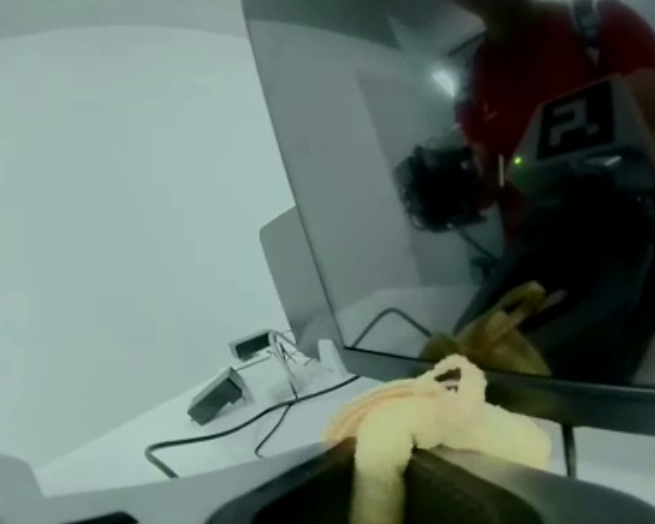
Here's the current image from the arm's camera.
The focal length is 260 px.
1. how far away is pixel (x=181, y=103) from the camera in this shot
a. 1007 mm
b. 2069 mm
a.
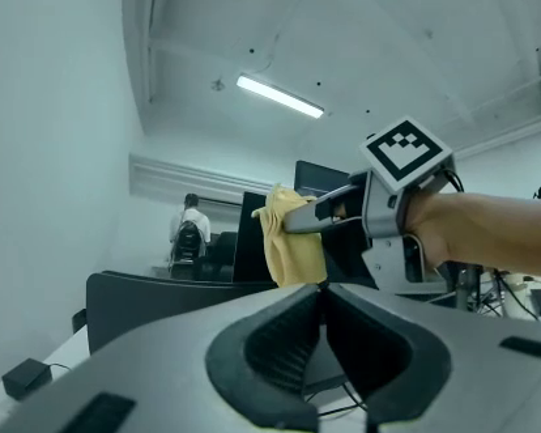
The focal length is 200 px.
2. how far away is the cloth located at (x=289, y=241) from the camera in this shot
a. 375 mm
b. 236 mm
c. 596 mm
b.
